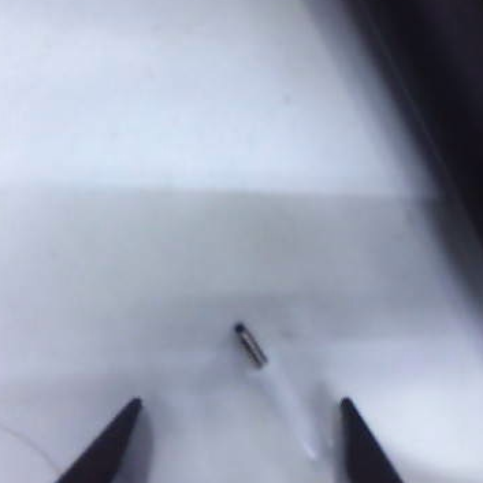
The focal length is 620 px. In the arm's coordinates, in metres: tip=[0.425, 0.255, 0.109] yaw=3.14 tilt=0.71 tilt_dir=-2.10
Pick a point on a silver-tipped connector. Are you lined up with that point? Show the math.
Silver-tipped connector: pixel (249, 345)
Going straight down, the gripper lands at: (222, 383)
Error right in the image ~ 0.005 m
Error up in the image ~ 0.006 m
Image right, in the arm's axes = (cos(yaw), sin(yaw)) = (cos(3.14), sin(3.14)) = (-1.000, 0.002)
Image up, in the arm's axes = (-sin(yaw), cos(yaw)) = (-0.002, -1.000)
Move = error right * image right + error up * image up = 0.005 * (-1.000, 0.002) + 0.006 * (-0.002, -1.000) = (-0.005, -0.006) m
Goal = tip + move = (0.425, 0.255) + (-0.005, -0.006) = (0.420, 0.249) m
Length of the move = sqrt((-0.005)**2 + (-0.006)**2) = 0.008 m
Lined up (within 0.02 m)? 0.008 < 0.02, so yes
